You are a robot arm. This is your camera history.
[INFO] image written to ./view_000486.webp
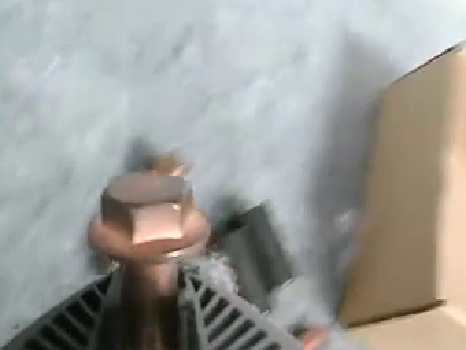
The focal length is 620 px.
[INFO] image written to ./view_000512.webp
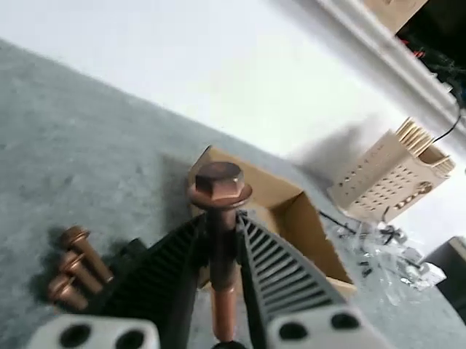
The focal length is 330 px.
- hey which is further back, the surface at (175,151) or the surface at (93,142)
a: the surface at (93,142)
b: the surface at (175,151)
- b
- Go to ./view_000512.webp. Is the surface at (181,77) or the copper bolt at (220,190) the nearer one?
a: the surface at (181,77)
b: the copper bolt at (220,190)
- b
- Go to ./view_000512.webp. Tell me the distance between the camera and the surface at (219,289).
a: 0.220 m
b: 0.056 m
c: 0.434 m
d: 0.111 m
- d
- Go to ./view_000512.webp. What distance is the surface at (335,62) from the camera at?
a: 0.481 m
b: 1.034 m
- a
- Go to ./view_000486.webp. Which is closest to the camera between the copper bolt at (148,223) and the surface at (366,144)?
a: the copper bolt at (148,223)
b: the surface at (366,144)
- a
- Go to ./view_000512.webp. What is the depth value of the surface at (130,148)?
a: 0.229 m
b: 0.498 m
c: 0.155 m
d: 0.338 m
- d
